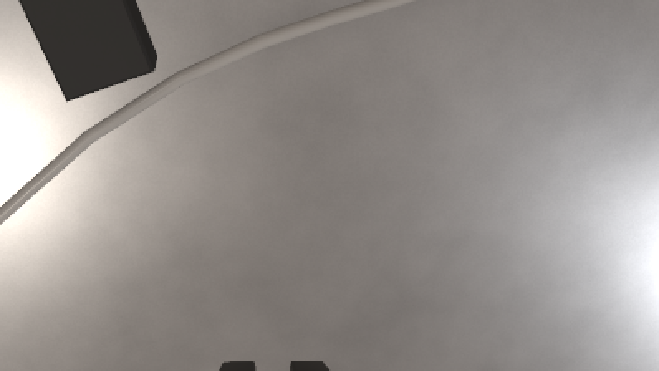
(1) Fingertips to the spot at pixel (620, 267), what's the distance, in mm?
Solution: 231
